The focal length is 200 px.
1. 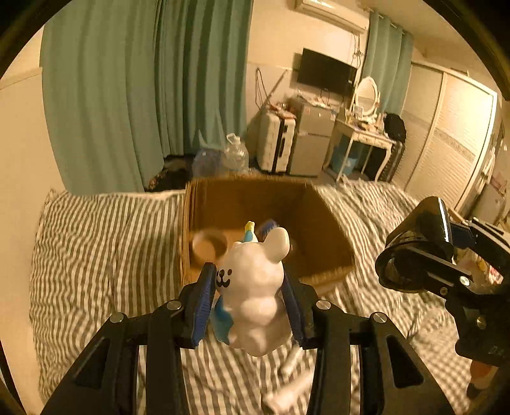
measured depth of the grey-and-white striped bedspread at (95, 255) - 36.0 centimeters.
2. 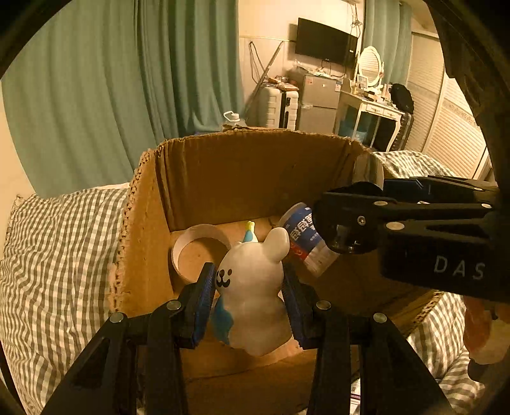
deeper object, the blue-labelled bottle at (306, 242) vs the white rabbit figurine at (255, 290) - The blue-labelled bottle.
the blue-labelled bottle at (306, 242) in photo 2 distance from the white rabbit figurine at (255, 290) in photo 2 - 14.8 centimeters.
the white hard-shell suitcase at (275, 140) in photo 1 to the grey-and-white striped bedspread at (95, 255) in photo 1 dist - 175.5 centimeters.
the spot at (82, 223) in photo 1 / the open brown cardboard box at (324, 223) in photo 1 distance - 61.6 centimeters.
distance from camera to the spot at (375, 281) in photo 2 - 21.4 centimeters.
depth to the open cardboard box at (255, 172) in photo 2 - 24.1 centimeters.
